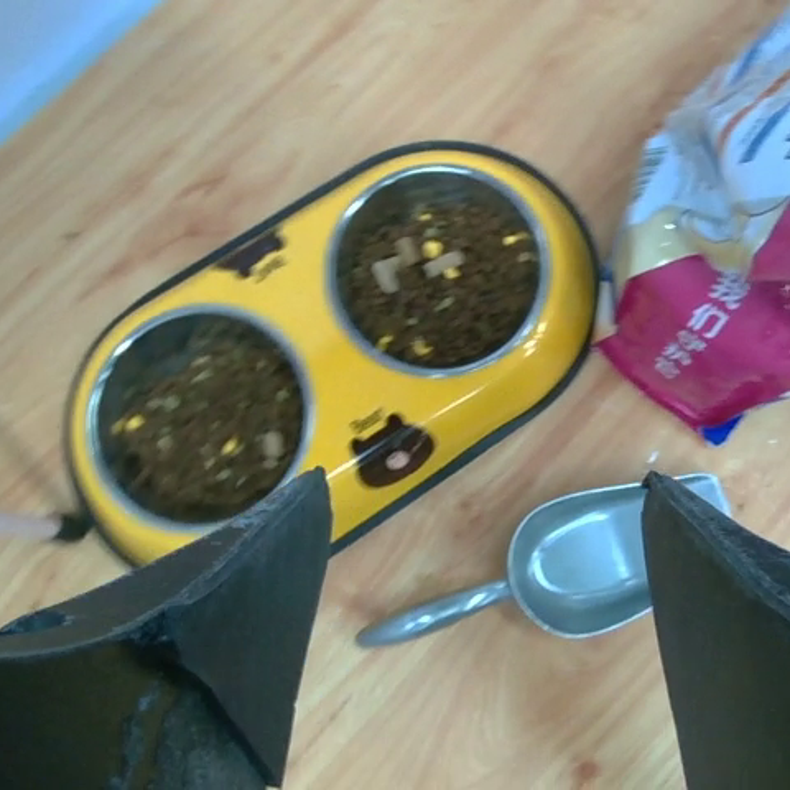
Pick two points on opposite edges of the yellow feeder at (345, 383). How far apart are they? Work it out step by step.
Physical size ≈ 20.1 cm
Edges: (251, 230), (414, 495)
Size in pixels = √((414 - 251)² + (495 - 230)²) = 311 px
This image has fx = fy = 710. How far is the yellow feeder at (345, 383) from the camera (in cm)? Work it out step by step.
Distance = focal length × physical size / size in pixels = 710 × 20.1 / 311 = 45.9 cm
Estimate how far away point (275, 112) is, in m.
0.512
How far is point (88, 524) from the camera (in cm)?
45.9
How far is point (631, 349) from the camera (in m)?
0.435
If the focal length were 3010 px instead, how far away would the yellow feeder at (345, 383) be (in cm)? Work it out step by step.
Distance = focal length × physical size / size in pixels = 3010 × 20.1 / 311 = 194.5 cm
